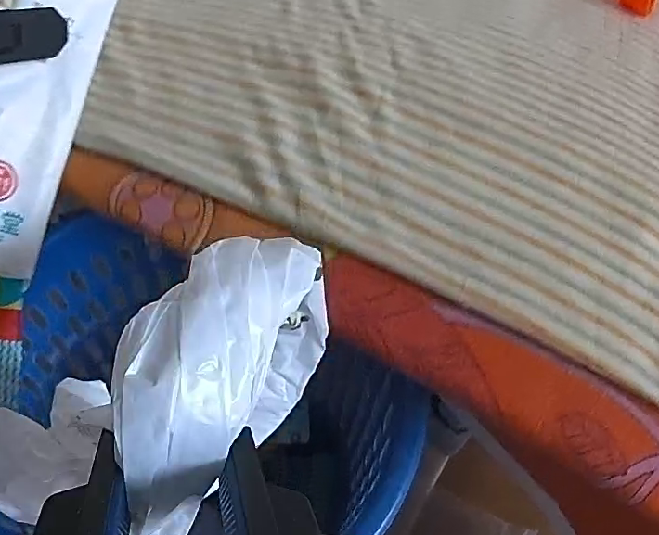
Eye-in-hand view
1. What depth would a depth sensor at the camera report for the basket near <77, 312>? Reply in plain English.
It's about 348 mm away.
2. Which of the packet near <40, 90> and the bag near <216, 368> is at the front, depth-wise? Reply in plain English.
The bag is nearer the lens.
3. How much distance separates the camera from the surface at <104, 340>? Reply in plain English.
That's 381 mm.
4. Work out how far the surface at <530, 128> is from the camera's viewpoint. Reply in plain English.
I'd estimate 256 mm.
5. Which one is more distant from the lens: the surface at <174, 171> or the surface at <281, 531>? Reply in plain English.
The surface at <174, 171>, by depth.
